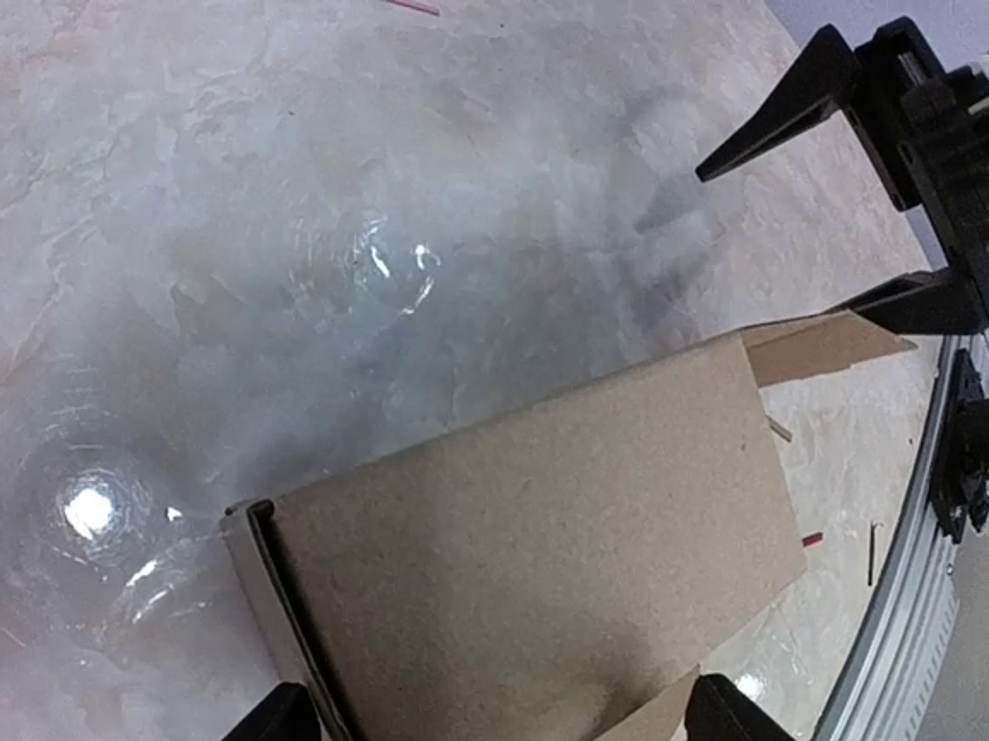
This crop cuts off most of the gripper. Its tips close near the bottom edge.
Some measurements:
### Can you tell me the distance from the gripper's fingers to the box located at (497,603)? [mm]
23 mm

